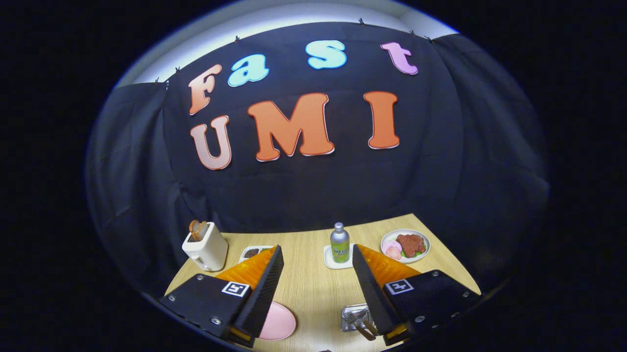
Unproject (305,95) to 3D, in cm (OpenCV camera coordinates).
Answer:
(-4.7, -40.7, 56.0)

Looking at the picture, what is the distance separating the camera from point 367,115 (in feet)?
1.939

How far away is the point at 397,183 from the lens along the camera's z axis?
2.339ft

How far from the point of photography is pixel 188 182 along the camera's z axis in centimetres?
74.8

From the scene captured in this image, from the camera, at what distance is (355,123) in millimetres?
608

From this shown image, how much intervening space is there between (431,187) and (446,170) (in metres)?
0.148

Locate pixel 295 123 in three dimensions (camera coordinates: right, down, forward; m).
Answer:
(-0.089, -0.275, 0.612)

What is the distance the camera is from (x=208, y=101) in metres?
0.562

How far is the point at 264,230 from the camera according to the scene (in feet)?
2.778

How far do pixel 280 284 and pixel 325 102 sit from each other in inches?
30.95

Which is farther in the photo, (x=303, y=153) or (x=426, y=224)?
(x=426, y=224)

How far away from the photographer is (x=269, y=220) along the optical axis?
32.11 inches

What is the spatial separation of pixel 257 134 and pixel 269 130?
0.058m

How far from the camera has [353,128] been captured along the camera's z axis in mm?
617

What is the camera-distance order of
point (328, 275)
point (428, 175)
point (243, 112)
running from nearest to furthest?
point (328, 275), point (243, 112), point (428, 175)

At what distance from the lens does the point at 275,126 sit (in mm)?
617

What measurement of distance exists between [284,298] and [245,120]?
0.793 metres

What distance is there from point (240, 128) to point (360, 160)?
0.556 m

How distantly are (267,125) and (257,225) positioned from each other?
23.85 inches

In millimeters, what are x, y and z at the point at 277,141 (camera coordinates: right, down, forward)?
(-166, -201, 643)

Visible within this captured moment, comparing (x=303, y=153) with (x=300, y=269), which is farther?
(x=303, y=153)

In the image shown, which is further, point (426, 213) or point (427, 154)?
point (426, 213)

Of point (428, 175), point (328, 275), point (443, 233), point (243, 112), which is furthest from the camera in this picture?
point (443, 233)
